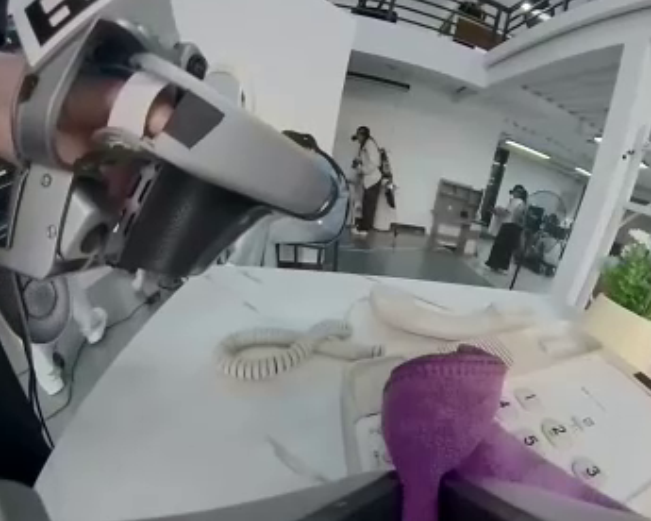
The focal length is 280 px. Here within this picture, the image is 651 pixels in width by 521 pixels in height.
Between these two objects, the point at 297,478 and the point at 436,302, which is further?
the point at 436,302

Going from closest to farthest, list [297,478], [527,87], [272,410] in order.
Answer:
[297,478], [272,410], [527,87]

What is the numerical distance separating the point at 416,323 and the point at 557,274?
85.99 inches

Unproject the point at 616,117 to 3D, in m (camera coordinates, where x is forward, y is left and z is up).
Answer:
(1.251, -1.790, 1.139)

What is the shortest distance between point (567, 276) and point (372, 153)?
3.397 meters

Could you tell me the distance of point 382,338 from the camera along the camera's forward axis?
0.886 ft

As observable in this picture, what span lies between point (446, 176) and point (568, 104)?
224.0 centimetres

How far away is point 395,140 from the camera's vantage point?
4476 mm

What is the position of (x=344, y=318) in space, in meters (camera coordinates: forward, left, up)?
(0.315, -0.019, -0.063)

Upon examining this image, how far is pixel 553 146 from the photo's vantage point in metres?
4.011

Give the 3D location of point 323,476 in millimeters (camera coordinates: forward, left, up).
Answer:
(132, 9, -116)

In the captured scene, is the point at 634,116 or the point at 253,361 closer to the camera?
the point at 253,361

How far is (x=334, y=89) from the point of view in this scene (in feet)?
7.139

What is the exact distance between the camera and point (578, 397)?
111mm

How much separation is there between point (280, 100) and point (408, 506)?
2494 millimetres

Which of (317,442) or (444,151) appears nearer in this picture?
(317,442)

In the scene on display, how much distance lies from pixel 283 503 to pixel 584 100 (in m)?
4.713

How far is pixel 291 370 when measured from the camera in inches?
8.87

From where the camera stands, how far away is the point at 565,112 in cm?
327.8

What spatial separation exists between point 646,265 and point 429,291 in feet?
1.063

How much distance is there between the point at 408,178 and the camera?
465.9cm

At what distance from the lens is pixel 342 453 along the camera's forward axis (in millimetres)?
147

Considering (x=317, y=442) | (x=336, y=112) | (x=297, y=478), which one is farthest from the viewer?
(x=336, y=112)
